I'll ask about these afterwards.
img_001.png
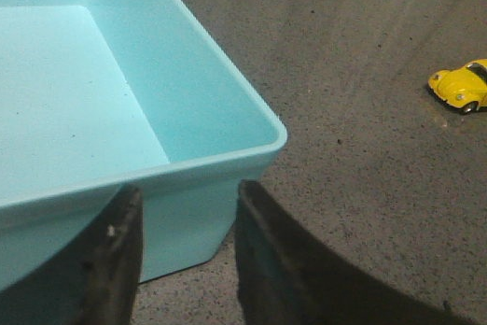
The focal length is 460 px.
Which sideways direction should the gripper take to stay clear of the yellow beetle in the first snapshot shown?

left

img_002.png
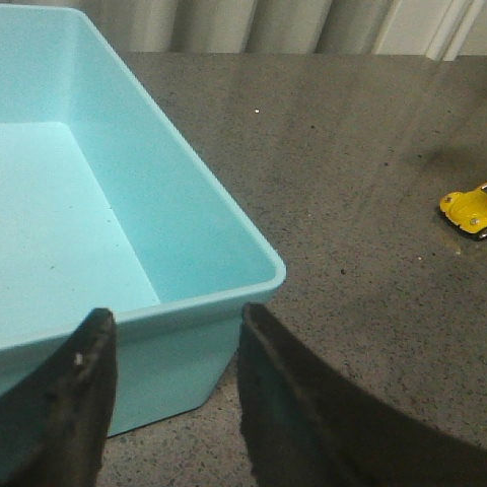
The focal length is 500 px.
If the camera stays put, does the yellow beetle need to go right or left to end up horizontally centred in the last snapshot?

left

